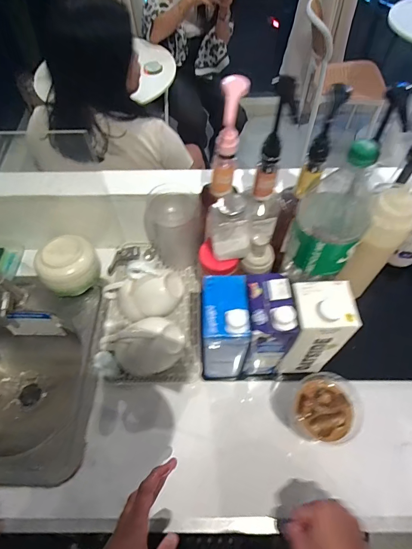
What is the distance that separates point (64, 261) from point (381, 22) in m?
2.41

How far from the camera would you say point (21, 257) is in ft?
2.40

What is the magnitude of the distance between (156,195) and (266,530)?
54.9cm

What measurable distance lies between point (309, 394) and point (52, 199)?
576mm

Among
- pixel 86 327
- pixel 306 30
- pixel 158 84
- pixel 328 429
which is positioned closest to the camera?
pixel 328 429

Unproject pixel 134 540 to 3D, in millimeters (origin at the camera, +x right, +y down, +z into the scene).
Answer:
(-79, 295, 376)

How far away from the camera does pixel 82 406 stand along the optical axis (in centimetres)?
58.2

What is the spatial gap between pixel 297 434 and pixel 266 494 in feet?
0.33

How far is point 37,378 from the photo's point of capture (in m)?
0.73

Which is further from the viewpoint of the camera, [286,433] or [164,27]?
[164,27]

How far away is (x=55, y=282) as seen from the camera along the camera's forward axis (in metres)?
0.64

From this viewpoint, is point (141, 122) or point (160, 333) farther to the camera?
point (141, 122)

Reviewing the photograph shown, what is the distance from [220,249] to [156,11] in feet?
4.27

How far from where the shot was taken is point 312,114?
1.71m

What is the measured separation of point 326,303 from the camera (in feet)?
1.46

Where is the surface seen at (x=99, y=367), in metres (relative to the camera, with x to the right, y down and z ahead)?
(-0.168, 0.146, 0.534)

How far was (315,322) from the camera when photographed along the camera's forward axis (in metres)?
0.44

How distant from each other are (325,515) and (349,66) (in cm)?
196.5

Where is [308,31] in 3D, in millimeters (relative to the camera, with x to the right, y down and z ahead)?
(505, -1197, 1669)

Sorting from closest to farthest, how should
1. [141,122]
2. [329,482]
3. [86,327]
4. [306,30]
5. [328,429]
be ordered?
[328,429] < [329,482] < [86,327] < [141,122] < [306,30]

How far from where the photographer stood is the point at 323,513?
414mm

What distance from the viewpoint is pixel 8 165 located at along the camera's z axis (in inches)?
37.90

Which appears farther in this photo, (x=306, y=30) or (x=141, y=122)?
(x=306, y=30)
